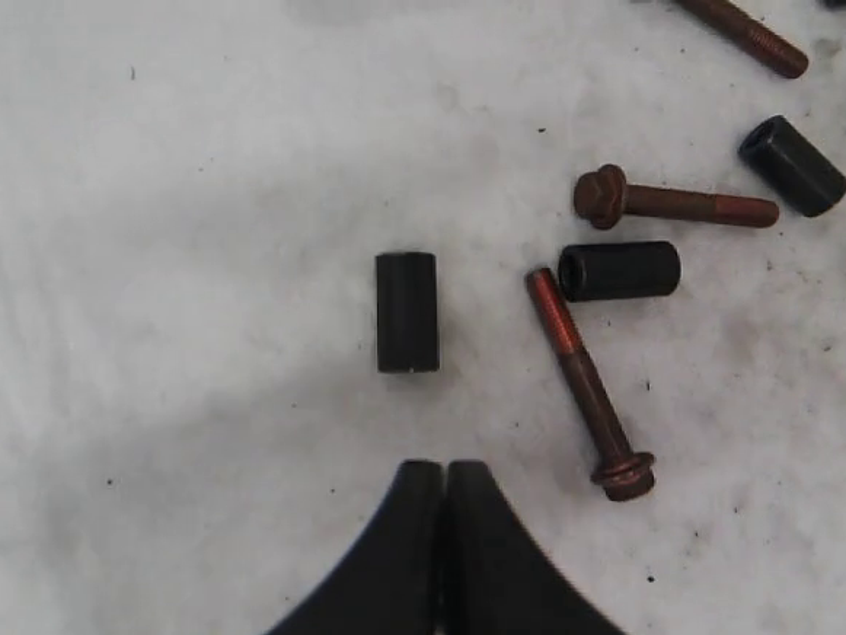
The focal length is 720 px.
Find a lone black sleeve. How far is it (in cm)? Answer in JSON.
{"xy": [405, 312], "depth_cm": 20.2}
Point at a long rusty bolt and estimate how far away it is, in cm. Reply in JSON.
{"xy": [590, 382], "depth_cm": 22.1}
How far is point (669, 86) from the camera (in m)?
0.249
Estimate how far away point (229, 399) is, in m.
0.202
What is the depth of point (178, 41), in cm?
20.7
